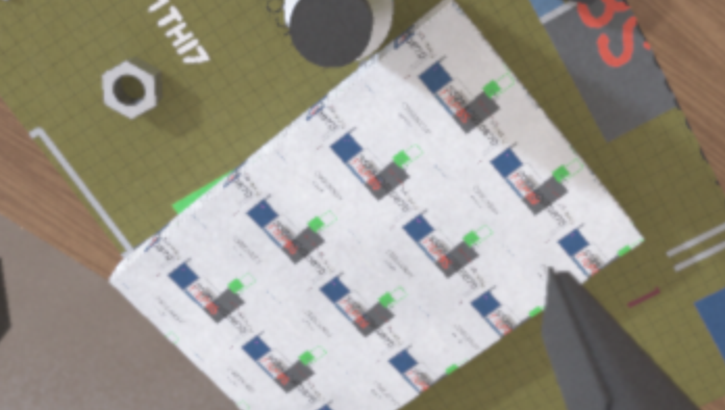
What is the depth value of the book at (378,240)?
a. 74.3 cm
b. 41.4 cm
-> b
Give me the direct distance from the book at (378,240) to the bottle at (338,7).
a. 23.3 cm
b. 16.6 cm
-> b
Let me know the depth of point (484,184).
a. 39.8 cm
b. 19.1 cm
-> a
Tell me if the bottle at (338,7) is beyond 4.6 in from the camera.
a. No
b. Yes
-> b
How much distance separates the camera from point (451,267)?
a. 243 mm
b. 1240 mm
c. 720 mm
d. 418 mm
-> d
